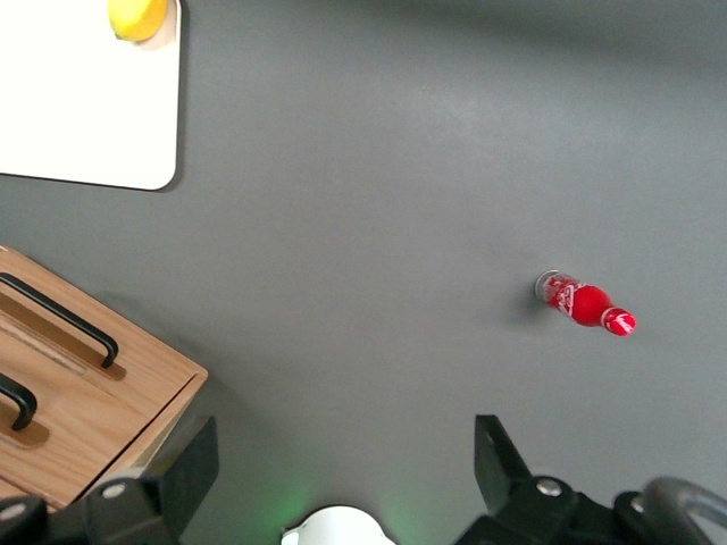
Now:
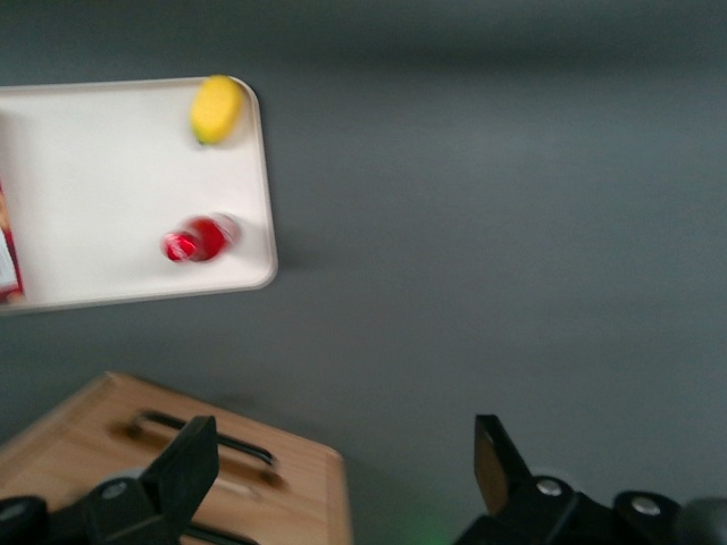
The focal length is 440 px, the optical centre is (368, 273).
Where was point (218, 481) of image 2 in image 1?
[53, 354]
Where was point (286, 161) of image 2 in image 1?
[202, 72]
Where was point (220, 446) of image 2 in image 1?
[67, 324]
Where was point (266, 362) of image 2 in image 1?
[152, 268]
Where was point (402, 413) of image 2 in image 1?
[280, 350]
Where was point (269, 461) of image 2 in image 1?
[112, 350]
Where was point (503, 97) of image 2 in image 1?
[431, 48]
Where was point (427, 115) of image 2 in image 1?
[350, 52]
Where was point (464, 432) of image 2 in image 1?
[339, 383]
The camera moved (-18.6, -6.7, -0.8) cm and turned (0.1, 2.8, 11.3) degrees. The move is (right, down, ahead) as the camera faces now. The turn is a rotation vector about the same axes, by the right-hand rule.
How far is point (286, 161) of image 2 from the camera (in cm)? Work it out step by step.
Match in image 1: (202, 72)
Lens distortion: small
Without the rotation = (202, 72) rotated by (-0.1, -2.8, -11.3) degrees = (140, 108)
Parallax in x = 140 − 286 = -146 px
Pixels from centre = 140 − 368 = -228 px
Depth = (focal length × move right − pixels from centre × move ahead) / parallax = (440 × (-18.6) − (-228) × (-0.8)) / (-146) = (-8184 − 182.4) / (-146) = -8366.4 / (-146) = 57.3 cm
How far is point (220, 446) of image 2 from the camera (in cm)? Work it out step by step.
Match in image 1: (67, 324)
Lens distortion: small
Without the rotation = (67, 324) rotated by (-0.1, -2.8, -11.3) degrees = (51, 389)
Parallax in x = 51 − 220 = -169 px
Pixels from centre = 51 − 368 = -317 px
Depth = (focal length × move right − pixels from centre × move ahead) / parallax = (440 × (-18.6) − (-317) × (-0.8)) / (-169) = (-8184 − 253.6) / (-169) = -8437.6 / (-169) = 49.9 cm
